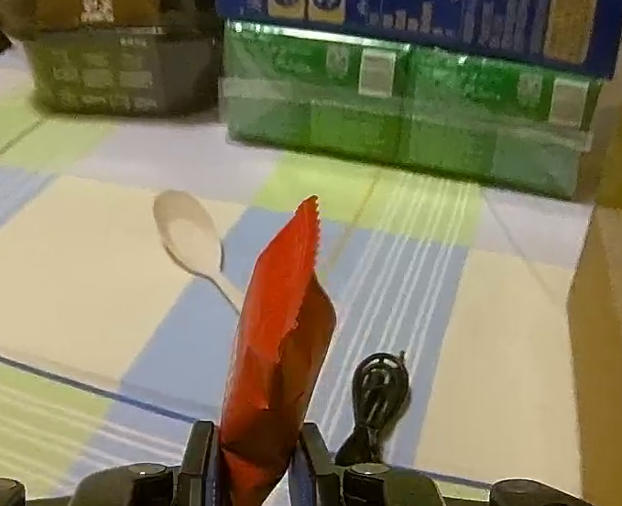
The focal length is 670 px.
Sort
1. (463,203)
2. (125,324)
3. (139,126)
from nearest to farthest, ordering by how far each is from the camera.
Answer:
(125,324) < (463,203) < (139,126)

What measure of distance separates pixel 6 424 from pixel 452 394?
215 millimetres

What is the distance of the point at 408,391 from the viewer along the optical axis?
326 millimetres

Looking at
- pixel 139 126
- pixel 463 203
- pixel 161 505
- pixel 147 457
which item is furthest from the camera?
pixel 139 126

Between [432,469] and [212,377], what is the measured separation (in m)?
0.115

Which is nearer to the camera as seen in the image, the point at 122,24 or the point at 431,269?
the point at 431,269

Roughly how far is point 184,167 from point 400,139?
0.503 feet

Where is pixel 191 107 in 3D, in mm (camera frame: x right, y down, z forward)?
(-94, -116, 536)

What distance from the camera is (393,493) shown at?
0.280ft

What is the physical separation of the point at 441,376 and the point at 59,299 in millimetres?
211

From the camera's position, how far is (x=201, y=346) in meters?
0.344

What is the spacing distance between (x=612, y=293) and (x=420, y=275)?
134 mm

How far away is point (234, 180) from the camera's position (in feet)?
1.543

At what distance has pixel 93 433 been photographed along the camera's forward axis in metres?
0.296

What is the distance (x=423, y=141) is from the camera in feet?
1.527

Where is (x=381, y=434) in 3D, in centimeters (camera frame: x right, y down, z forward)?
(3.3, 8.2, 30.5)

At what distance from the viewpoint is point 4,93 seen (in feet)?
1.885

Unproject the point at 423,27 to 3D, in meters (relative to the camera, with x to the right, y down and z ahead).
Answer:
(0.075, -0.147, 0.431)

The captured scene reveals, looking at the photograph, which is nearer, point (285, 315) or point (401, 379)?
point (285, 315)

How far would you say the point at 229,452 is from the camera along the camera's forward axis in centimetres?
10.7

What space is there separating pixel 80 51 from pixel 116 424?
31.9 cm

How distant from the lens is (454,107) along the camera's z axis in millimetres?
443

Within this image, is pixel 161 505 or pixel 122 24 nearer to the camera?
pixel 161 505
